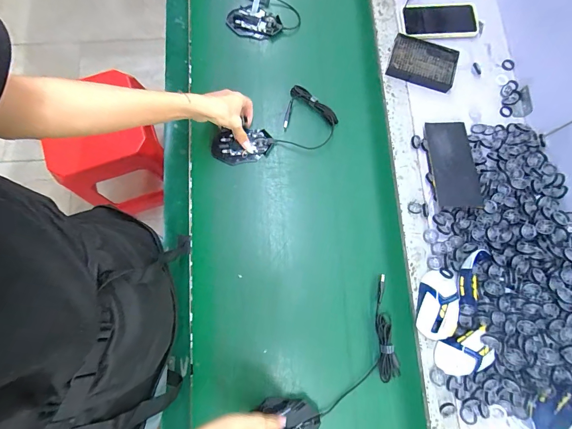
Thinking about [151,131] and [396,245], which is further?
[151,131]

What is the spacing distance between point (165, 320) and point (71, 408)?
14.0 cm

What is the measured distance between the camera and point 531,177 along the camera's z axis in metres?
0.579

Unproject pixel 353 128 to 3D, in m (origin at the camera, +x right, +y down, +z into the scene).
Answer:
(0.141, -0.179, 0.649)

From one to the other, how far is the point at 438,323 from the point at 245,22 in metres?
0.695

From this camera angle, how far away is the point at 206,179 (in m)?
0.608

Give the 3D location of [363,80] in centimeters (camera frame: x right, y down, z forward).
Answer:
(16.9, -29.1, 67.1)

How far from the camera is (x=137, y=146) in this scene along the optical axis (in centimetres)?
87.2

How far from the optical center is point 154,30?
141.8 centimetres

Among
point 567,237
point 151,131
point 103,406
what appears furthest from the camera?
point 151,131

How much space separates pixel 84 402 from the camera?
0.322m

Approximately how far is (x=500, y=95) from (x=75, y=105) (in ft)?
2.522

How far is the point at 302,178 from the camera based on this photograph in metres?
0.613

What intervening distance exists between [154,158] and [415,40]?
29.61 inches

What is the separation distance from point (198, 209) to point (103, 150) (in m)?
0.451

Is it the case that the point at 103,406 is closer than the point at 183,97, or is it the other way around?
the point at 103,406

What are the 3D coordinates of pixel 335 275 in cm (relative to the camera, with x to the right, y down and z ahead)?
(9.1, 11.3, 57.0)

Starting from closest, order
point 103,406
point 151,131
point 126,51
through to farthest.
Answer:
point 103,406
point 151,131
point 126,51

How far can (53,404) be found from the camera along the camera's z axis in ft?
0.945

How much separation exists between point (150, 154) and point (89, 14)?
3.482 ft

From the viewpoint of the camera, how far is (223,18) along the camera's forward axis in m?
0.668

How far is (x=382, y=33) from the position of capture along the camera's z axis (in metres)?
0.667

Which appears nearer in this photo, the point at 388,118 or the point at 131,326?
the point at 131,326
